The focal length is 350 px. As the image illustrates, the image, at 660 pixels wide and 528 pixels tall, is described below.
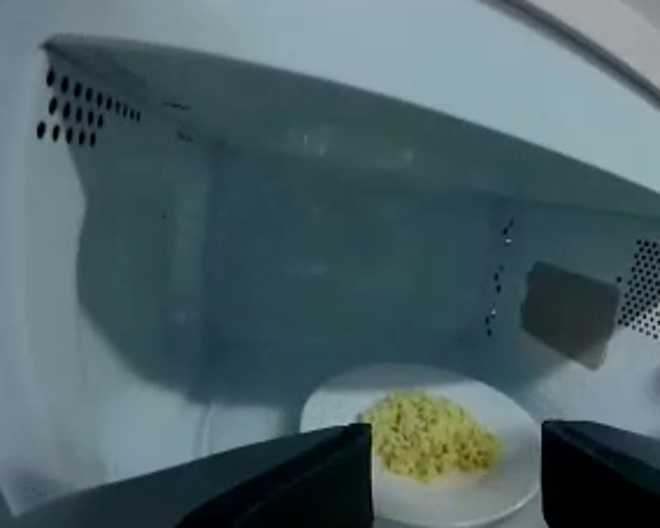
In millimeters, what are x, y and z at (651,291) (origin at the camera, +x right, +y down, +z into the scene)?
(202, 20, 162)

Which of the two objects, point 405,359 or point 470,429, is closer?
point 470,429

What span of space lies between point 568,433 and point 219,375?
263 mm

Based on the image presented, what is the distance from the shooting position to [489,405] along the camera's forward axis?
0.738ft

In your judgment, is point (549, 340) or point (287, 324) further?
point (287, 324)

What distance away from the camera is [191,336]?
28.6cm

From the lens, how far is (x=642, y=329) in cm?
16.9

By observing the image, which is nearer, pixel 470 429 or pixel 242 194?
pixel 470 429

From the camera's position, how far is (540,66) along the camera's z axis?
0.066 metres

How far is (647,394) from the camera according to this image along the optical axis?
0.158 metres

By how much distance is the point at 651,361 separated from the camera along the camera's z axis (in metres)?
0.158

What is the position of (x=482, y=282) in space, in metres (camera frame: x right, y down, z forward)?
(0.164, 0.022, 0.361)

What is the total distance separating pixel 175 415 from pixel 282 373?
95 millimetres

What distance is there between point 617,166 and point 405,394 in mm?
204

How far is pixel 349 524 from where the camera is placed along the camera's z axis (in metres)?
0.078

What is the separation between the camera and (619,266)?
7.45 inches

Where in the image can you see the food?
(431, 433)
